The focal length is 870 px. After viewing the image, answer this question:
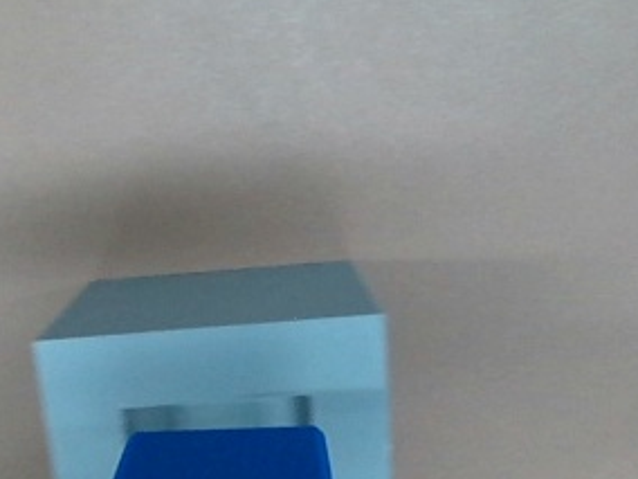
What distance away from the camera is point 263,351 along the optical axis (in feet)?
0.732

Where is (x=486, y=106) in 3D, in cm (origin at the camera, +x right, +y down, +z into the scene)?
(5.5, -4.3, 29.7)

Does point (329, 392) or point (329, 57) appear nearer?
point (329, 392)

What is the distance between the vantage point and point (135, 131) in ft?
0.947

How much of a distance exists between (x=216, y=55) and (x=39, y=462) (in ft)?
0.511

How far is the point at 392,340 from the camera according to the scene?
306mm

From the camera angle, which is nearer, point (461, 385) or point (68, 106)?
point (68, 106)

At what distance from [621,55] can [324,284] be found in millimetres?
127

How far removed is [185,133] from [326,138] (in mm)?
47

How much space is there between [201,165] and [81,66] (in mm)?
49

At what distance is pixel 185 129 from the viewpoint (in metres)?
0.290

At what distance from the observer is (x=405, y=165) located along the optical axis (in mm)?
298

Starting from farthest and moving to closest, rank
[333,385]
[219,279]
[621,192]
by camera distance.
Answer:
[621,192] → [219,279] → [333,385]

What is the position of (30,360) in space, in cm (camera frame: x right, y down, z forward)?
(-10.1, 4.3, 29.7)

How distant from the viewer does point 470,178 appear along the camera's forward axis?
300 millimetres

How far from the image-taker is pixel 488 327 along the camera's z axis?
30.8 cm

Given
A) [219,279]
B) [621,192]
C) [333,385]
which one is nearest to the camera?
[333,385]

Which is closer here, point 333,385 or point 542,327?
point 333,385

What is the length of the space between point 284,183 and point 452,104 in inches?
2.41

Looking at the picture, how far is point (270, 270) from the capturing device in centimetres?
29.0

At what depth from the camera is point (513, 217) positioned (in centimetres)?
30.3

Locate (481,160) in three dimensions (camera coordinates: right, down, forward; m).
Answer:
(0.054, -0.026, 0.299)

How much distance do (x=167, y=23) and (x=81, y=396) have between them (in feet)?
0.416
